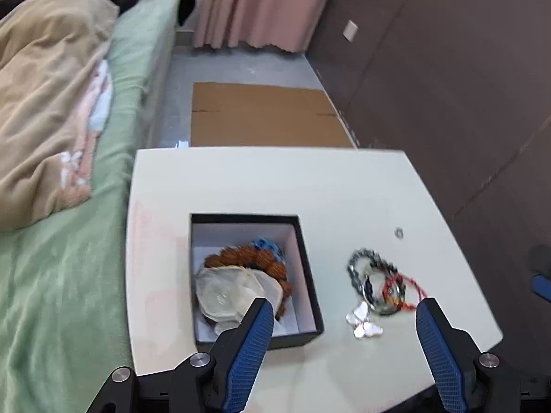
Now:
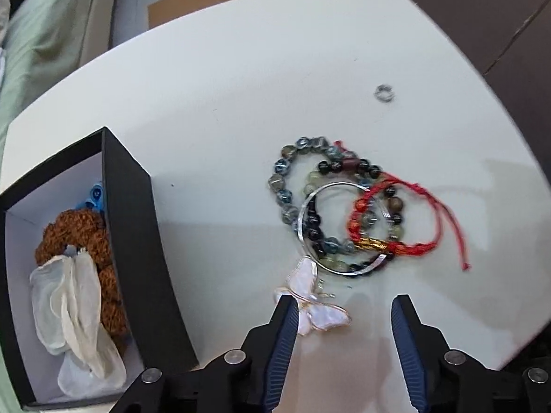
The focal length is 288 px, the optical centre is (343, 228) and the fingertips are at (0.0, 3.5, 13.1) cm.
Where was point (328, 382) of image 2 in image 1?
[374, 361]
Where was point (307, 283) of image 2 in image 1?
[364, 313]
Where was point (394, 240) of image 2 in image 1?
[402, 301]
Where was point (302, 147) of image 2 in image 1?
[362, 253]
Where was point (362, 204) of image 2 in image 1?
[388, 283]
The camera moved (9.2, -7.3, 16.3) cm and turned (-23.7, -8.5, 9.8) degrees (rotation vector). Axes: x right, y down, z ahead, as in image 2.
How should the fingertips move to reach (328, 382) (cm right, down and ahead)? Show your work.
Match in image 1: (374, 361)
Lens distortion: noticeable, but triangulation still works here
Corrected for the turn = (374, 361) rotated by (23.7, 8.5, -9.8) degrees = (425, 226)
Parallax in y = 226 - 382 = -156 px
Pixels from centre = 226 - 228 = -2 px
Depth = (focal length * move down - pixels from centre * move ahead) / parallax = (288 * (-7.3) - (-2) * 16.3) / (-156) = (-2102.4 - (-32.6)) / (-156) = -2069.8 / (-156) = 13.3 cm
Right of the camera ≈ -0.8 cm
Down from the camera ≈ 7.9 cm
From the fingertips = (right, down, depth) - fingertips = (-0.8, 7.9, 13.3) - (0.0, 3.5, 13.1) = (-0.8, 4.4, 0.2) cm
Would the fingertips close on that exact spot? no
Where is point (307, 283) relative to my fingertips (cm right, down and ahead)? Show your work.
Match in image 1: (364, 313)
Lens distortion: small
Corrected for the turn = (364, 313) rotated by (23.7, 8.5, -9.8) degrees = (411, 184)
Parallax in x = 411 - 307 = 104 px
Pixels from centre = 411 - 343 = 68 px
Depth = (focal length * move right - pixels from centre * move ahead) / parallax = (288 * 9.2 - 68 * 16.3) / 104 = (2649.6 - 1108.4) / 104 = 1541.2 / 104 = 14.8 cm
Right of the camera = (x - centre x) * depth / focal length = (307 - 343) * 14.8 / 288 = -1.9 cm
Down from the camera = (y - centre y) * depth / focal length = (283 - 228) * 14.8 / 288 = 2.8 cm
From the fingertips = (right, down, depth) - fingertips = (-1.9, 2.8, 14.8) - (0.0, 3.5, 13.1) = (-1.9, -0.7, 1.7) cm
Would the fingertips close on that exact spot? no
